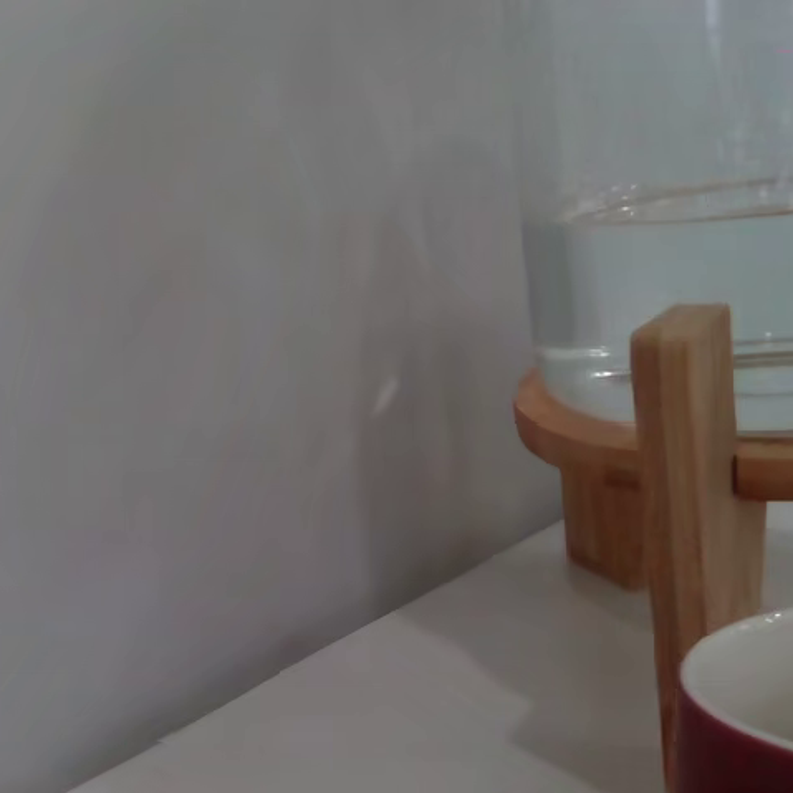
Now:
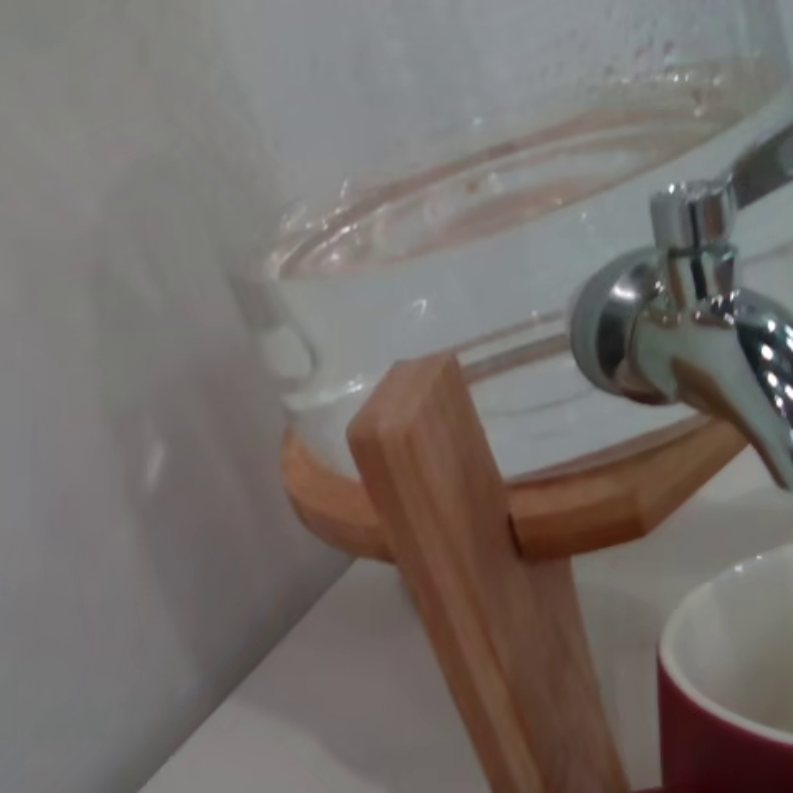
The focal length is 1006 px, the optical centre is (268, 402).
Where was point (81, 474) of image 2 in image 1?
[330, 382]
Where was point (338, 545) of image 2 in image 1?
[561, 465]
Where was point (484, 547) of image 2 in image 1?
[713, 466]
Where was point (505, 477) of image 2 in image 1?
[738, 428]
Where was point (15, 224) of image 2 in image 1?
[338, 162]
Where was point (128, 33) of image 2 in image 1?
[462, 33]
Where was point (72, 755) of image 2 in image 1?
[262, 610]
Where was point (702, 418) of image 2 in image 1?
out of view
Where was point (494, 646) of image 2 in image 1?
[701, 547]
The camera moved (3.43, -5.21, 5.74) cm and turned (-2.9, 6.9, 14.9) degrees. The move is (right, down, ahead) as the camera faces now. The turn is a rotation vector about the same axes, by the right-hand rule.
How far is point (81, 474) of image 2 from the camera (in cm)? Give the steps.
Match in image 1: (330, 382)
Lens distortion: small
Without the rotation = (330, 382) rotated by (2.9, -6.9, -14.9) degrees = (196, 332)
Parallax in y = 332 - 474 = -142 px
Pixels from centre = 332 - 402 = -70 px
Depth = (focal length × move down - pixels from centre × move ahead) / parallax = (1006 × (-5.21) - (-70) × 5.74) / (-142) = (-5241.26 - (-401.8)) / (-142) = -4839.46 / (-142) = 34.1 cm
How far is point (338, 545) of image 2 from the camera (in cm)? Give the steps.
Match in image 1: (561, 465)
Lens distortion: small
Without the rotation = (561, 465) rotated by (2.9, -6.9, -14.9) degrees = (434, 354)
Parallax in y = 354 - 545 = -191 px
Pixels from centre = 354 - 402 = -48 px
Depth = (focal length × move down - pixels from centre × move ahead) / parallax = (1006 × (-5.21) - (-48) × 5.74) / (-191) = (-5241.26 - (-275.52)) / (-191) = -4965.74 / (-191) = 26.0 cm
